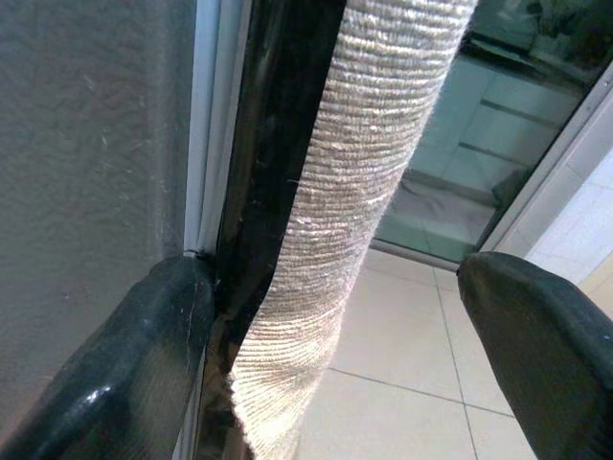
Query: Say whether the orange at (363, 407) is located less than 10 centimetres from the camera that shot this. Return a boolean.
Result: not in frame
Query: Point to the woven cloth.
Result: (354, 192)
